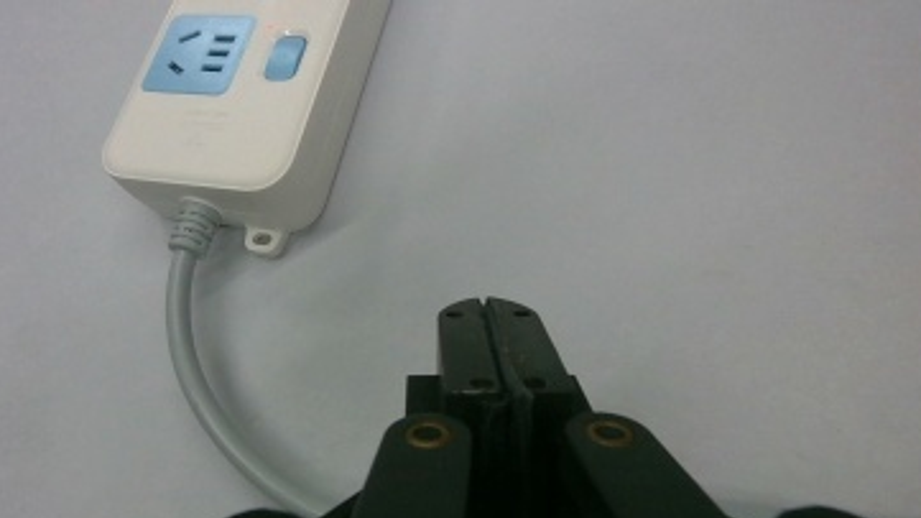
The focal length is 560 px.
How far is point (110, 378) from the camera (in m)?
0.18
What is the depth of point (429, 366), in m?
0.17
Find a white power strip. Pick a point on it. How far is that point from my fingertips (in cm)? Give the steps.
Where the fingertips would meet: at (486, 343), depth ≈ 11.4 cm
White power strip: at (233, 98), depth ≈ 17.8 cm
Forward = object depth - fingertip depth = 17.8 - 11.4 = 6.4 cm
Right of the fingertips ≈ -7.6 cm
Down from the fingertips ≈ -7.5 cm
Straight-line distance = sqrt(forward^2 + right^2 + down^2) = sqrt(6.4^2 + (-7.6)^2 + (-7.5)^2) = 12.4 cm
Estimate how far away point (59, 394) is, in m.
0.18
